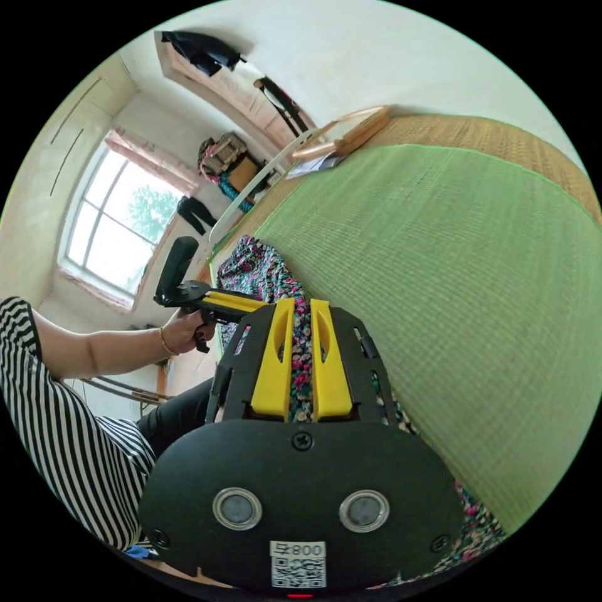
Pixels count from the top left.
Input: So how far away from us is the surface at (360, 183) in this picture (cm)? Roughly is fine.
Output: Its depth is about 35 cm.
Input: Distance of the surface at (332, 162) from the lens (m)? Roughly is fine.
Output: Close to 0.46 m.
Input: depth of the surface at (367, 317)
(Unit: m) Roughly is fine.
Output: The surface at (367, 317) sits about 0.23 m away.
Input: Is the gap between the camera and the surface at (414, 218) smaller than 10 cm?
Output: no
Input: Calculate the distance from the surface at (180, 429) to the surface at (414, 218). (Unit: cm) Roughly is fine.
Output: 63 cm
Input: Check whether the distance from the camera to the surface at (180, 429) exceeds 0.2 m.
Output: yes
